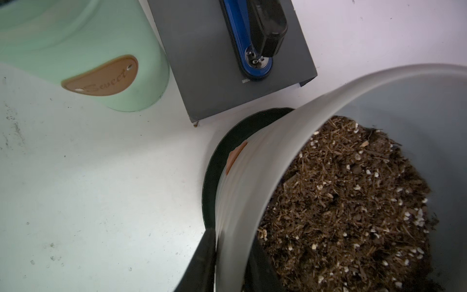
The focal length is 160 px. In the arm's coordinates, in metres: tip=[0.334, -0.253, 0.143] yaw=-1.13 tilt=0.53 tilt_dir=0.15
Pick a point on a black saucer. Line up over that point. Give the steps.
Black saucer: pixel (219, 167)
Spot straight below the gripper: (230, 237)
Gap right in the picture ≈ 0.006 m, ignoring height (the point only appears left of the landing spot because of the viewpoint)
Gap up in the picture ≈ 0.027 m
Picture right, in the arm's axes = (cos(yaw), sin(yaw)) = (cos(-1.13), sin(-1.13)) = (0.427, -0.904)
Picture up, in the arm's axes = (-sin(yaw), cos(yaw)) = (0.904, 0.427)
Move = gap right * picture right + gap up * picture up = 0.006 * (0.427, -0.904) + 0.027 * (0.904, 0.427) = (0.027, 0.006) m
Goal = tip + move = (0.334, -0.253) + (0.027, 0.006) = (0.361, -0.247) m
Distance to move = sqrt(0.027^2 + 0.006^2) = 0.028 m
Lined up to begin with (within 0.02 m)? 0.028 >= 0.02, so no
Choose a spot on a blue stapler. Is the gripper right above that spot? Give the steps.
Blue stapler: pixel (255, 38)
Spot straight below the gripper: (230, 237)
Gap right in the picture ≈ 0.033 m
Gap up in the picture ≈ 0.147 m
Picture right, in the arm's axes = (cos(yaw), sin(yaw)) = (cos(-1.13), sin(-1.13)) = (0.427, -0.904)
Picture up, in the arm's axes = (-sin(yaw), cos(yaw)) = (0.904, 0.427)
Move = gap right * picture right + gap up * picture up = 0.033 * (0.427, -0.904) + 0.147 * (0.904, 0.427) = (0.147, 0.033) m
Goal = tip + move = (0.334, -0.253) + (0.147, 0.033) = (0.481, -0.220) m
Distance to move = sqrt(0.147^2 + 0.033^2) = 0.151 m
Lined up (within 0.02 m)? 0.151 >= 0.02, so no
